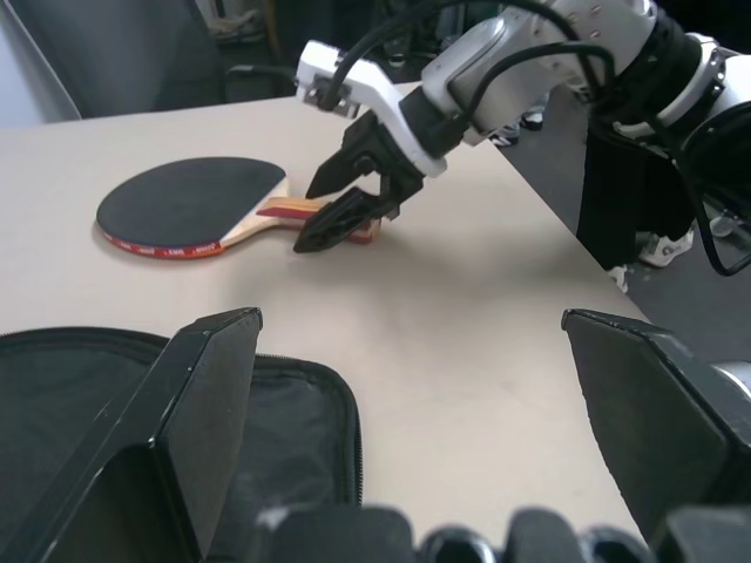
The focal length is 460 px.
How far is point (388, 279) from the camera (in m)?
0.335
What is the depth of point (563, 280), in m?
0.328
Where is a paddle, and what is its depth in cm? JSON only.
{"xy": [189, 203], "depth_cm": 40.4}
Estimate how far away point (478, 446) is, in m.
0.235
